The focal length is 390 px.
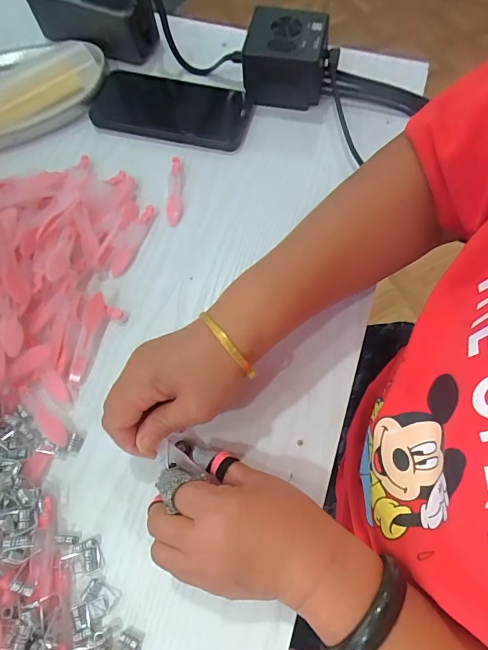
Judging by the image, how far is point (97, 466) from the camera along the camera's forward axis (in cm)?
29.8

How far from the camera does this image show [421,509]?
0.240 metres

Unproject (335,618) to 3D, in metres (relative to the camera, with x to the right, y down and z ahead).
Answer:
(0.052, 0.167, 0.194)

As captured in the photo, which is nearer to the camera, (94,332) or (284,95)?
(94,332)

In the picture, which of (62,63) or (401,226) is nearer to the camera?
(401,226)

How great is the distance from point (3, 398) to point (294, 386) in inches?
9.09

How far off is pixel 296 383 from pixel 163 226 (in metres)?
0.198

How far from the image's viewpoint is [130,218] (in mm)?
394

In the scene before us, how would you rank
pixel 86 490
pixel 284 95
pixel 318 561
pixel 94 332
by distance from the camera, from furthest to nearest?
1. pixel 284 95
2. pixel 94 332
3. pixel 86 490
4. pixel 318 561

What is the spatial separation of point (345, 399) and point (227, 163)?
27.1 cm

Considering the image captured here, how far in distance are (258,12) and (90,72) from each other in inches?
7.33

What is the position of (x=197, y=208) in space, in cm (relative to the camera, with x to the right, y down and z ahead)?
(-4.1, -10.6, 41.0)

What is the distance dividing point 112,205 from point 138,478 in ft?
0.835

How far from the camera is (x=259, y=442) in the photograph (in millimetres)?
295

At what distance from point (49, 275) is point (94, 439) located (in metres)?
0.136

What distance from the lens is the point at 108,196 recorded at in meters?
0.413

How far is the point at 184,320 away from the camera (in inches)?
14.35

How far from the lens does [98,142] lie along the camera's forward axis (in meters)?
0.462

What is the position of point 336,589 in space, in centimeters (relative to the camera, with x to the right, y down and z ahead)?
(5.3, 15.3, 20.0)

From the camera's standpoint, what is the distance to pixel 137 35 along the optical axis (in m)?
0.491

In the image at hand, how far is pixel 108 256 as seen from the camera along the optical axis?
38.2cm

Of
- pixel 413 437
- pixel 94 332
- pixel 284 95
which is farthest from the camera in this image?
pixel 284 95

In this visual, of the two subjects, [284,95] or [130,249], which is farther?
[284,95]
